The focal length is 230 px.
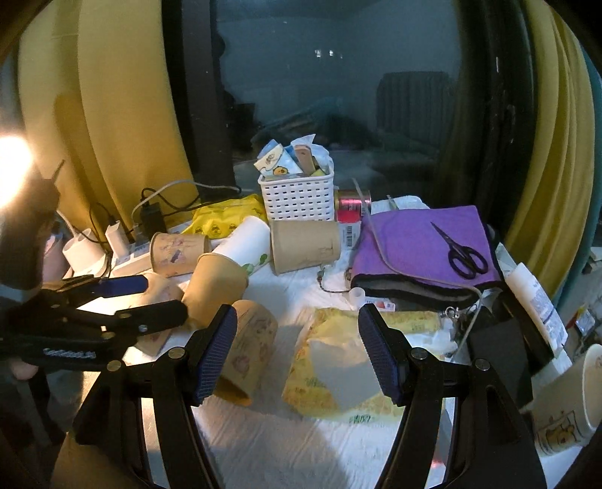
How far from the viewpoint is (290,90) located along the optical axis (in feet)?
1.29

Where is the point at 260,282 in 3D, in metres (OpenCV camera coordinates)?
(-0.051, 0.048, 0.307)

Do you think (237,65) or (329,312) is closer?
(329,312)

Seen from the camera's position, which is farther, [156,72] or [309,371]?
[156,72]

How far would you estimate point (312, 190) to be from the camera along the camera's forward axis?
297mm

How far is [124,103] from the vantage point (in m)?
0.23

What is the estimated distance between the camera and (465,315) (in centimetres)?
20.1

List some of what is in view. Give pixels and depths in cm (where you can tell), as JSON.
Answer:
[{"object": "tissue pack", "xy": [338, 361], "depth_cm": 14.1}, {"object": "mug", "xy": [572, 406]}, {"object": "patterned cup", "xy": [250, 346], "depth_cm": 17.4}, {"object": "white basket", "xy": [297, 195], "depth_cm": 30.2}]

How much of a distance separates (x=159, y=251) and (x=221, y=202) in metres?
0.14

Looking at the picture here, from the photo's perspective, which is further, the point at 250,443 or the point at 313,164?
the point at 313,164

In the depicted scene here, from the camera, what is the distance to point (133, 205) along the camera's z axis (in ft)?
1.13

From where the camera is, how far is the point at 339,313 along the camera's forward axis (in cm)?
20.1

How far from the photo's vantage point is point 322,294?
279mm

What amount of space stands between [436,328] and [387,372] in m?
0.12

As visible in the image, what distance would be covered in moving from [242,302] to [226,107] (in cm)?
34.6

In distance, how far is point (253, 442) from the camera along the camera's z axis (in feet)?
0.47

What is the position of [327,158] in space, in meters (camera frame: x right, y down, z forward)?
(0.043, -0.130, 0.324)

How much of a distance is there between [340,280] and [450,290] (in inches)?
5.54
